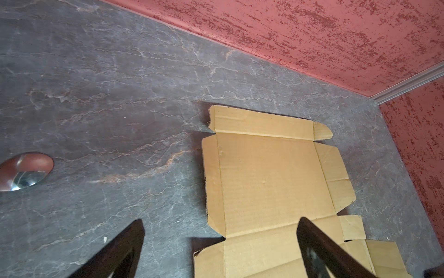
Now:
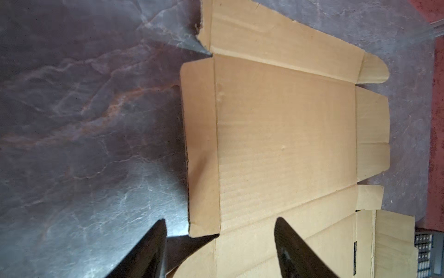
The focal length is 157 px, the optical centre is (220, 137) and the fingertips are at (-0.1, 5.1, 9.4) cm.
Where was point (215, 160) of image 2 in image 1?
[220, 188]
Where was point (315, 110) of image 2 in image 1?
[283, 158]
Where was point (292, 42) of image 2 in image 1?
[259, 122]
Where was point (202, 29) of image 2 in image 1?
[210, 123]
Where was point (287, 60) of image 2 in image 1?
[258, 131]
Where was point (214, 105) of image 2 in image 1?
[218, 157]
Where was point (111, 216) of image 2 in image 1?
[164, 217]
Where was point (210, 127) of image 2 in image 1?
[216, 169]
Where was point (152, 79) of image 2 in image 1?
[187, 146]
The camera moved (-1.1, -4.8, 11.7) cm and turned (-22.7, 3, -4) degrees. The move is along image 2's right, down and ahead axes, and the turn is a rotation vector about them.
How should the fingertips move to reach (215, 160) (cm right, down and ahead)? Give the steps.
In image 1: (220, 188)
Lens distortion: small, but non-square pixels can throw off triangulation
Estimated depth ≈ 14.8 cm
Right of the camera ≈ -0.5 cm
Down from the camera ≈ 2.0 cm
Offset = (right, down, depth) - fingertips = (-0.5, 2.0, 14.8) - (-0.1, 5.1, 9.4) = (-0.4, -3.1, 5.4) cm
Would closing now pinch that exact spot? no
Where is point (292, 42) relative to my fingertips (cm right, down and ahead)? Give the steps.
In image 1: (259, 122)
Lens distortion: small
Corrected for the turn = (259, 122) rotated by (22.7, -3, 4) degrees = (258, 57)
Shift in x = 258 - 292 = -34 px
Pixels from centre = 258 - 220 = 38 px
Depth = (focal length · move right - pixels from centre · move ahead) / shift = (157 · (-1.1) - 38 · 11.7) / (-34) = (-172.7 - 444.6) / (-34) = -617.3 / (-34) = 18.2 cm
Right of the camera ≈ 8.4 cm
Down from the camera ≈ -10.4 cm
Offset = (right, down, depth) - fingertips = (8.4, -10.4, 18.2) - (-0.1, 5.1, 9.4) = (8.5, -15.5, 8.8) cm
Would closing now pinch that exact spot? no
